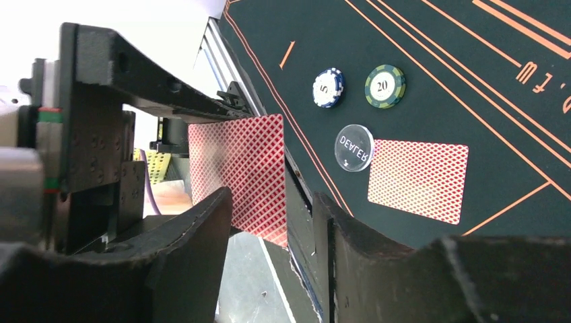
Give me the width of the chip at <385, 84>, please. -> Roughly 0.040 m.
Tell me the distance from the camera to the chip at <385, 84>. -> Roughly 0.270 m.
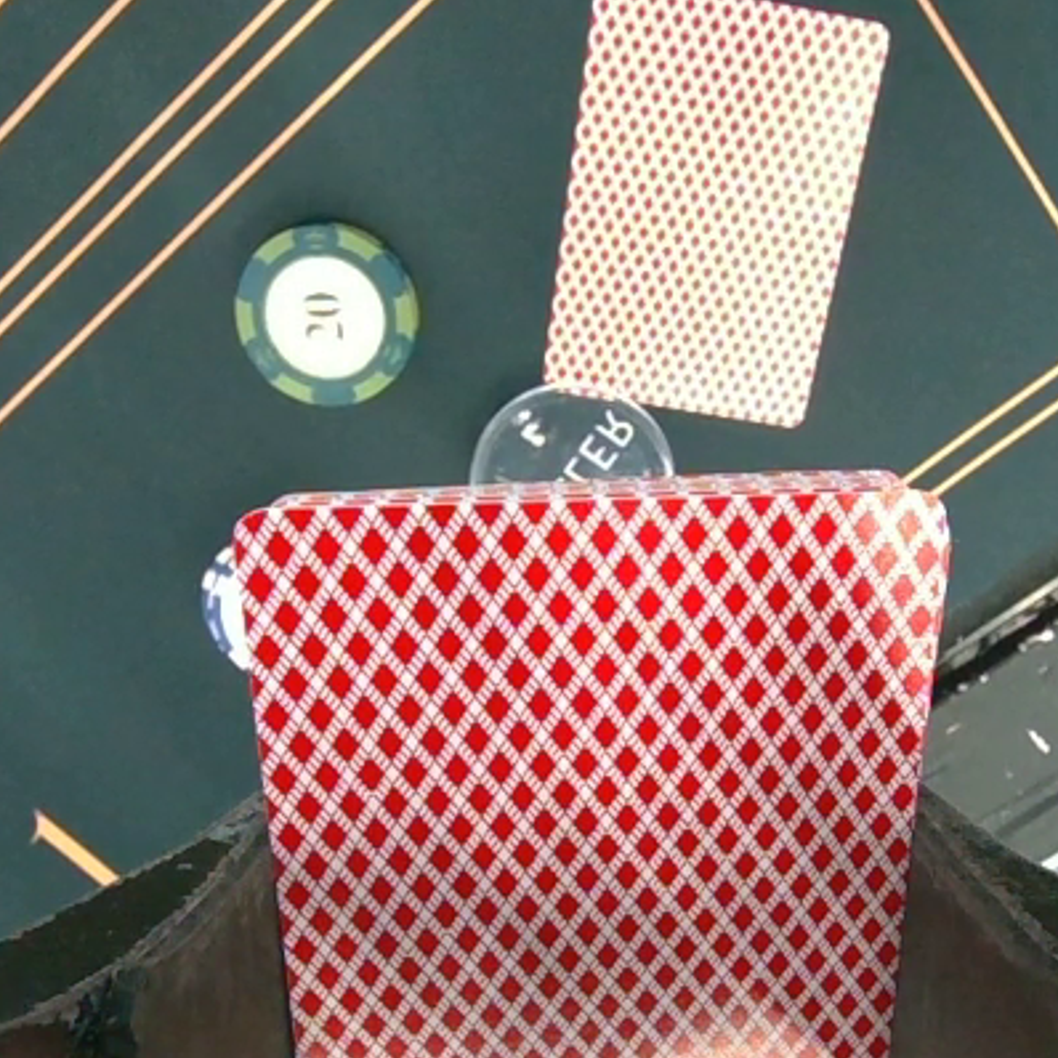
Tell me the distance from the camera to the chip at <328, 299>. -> Roughly 0.257 m.
